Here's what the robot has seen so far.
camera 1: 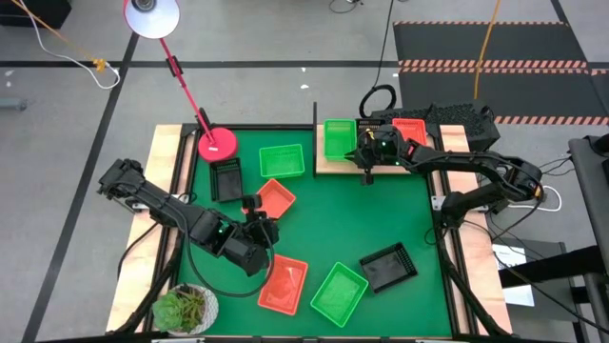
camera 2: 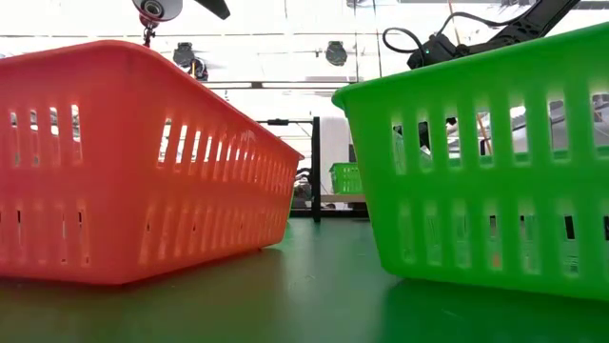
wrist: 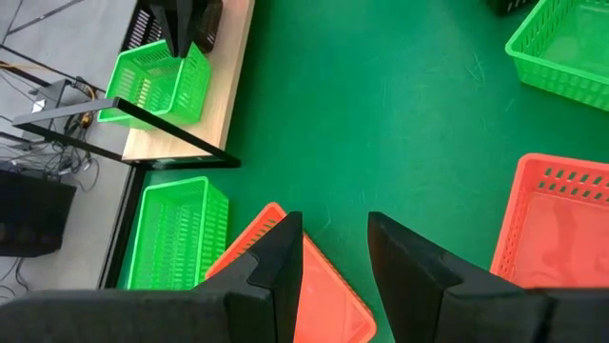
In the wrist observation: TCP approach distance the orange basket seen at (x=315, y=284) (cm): 17.0
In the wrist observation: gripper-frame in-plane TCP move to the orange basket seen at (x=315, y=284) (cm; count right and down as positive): (-0.2, 16.5)
